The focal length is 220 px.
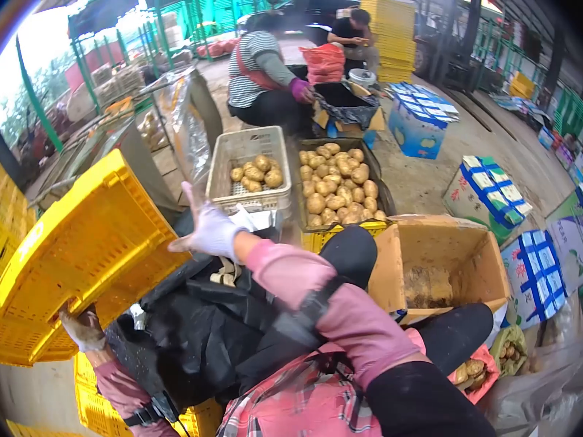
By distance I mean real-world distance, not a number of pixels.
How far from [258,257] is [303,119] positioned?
119.0cm

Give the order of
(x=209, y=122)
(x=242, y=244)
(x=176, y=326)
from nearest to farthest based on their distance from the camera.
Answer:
(x=242, y=244) < (x=176, y=326) < (x=209, y=122)

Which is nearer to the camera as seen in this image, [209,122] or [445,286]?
[445,286]

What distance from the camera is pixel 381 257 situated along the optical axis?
655mm

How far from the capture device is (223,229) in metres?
0.341

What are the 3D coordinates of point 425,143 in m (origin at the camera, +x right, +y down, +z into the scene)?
(0.925, -0.538, 1.288)

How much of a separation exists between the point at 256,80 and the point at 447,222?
1.221 m

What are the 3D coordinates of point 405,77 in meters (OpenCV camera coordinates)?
(1.722, -2.192, 2.582)

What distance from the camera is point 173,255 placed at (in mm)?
493

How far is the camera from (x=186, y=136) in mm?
1033

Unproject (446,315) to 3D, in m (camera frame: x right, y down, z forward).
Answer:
(0.388, 0.231, 0.418)

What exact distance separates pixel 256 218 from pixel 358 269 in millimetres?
541

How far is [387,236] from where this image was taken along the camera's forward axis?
26.09 inches

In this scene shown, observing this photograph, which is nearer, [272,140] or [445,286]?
[445,286]

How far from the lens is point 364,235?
0.452 meters

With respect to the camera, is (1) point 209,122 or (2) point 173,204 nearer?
(2) point 173,204

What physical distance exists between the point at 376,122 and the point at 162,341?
142.3cm

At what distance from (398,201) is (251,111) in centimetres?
101.4

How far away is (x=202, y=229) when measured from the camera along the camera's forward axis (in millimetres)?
341

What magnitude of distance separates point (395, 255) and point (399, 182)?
0.830 m

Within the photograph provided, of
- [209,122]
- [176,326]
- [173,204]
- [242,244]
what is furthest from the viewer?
[209,122]

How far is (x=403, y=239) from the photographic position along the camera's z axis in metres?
0.738

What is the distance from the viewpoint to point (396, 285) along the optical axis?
547 millimetres
